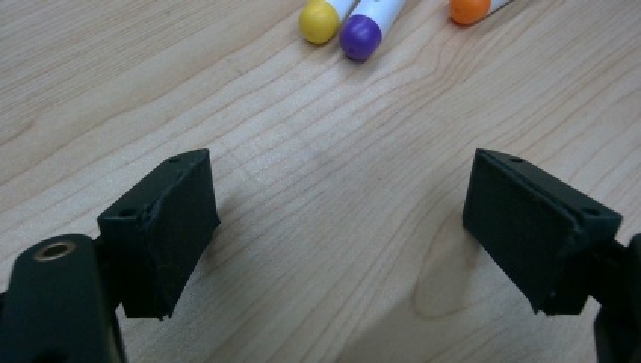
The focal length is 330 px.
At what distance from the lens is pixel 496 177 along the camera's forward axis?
0.075m

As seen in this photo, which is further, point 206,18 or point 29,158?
point 206,18

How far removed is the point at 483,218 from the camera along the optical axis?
82 millimetres

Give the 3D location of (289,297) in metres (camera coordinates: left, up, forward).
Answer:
(0.009, -0.032, 0.092)

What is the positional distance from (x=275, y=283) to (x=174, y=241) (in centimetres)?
3.6

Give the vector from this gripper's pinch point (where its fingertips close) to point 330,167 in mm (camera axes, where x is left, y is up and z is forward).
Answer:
(2, 0, 0)

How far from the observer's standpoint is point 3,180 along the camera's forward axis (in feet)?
0.345

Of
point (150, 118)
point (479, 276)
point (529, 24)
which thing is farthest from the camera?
point (529, 24)

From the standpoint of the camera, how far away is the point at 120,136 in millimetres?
112

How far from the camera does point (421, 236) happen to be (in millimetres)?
99

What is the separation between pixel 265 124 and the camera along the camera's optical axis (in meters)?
0.114

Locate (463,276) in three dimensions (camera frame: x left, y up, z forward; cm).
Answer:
(-4.1, -2.7, 9.4)

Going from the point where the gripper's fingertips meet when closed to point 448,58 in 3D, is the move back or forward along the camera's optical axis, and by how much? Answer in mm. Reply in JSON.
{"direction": "forward", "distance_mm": 20}

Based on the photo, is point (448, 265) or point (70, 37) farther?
point (70, 37)

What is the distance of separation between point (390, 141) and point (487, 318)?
6.0 centimetres

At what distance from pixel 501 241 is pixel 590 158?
0.066 m

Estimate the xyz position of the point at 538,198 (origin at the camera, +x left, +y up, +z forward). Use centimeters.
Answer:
(-4.2, -0.3, 6.3)

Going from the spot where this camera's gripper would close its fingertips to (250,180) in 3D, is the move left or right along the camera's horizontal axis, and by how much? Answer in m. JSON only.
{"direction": "left", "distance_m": 0.027}

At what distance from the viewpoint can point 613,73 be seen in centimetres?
12.5

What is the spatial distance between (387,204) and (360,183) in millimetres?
11

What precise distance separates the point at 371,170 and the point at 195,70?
0.251 ft

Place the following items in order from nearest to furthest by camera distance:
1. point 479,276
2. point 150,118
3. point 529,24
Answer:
point 479,276 → point 150,118 → point 529,24

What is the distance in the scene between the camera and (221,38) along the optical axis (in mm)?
131

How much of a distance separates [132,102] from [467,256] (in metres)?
0.125

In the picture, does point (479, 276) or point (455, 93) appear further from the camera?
point (455, 93)

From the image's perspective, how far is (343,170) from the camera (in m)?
0.108

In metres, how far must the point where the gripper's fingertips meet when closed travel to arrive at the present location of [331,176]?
0.003
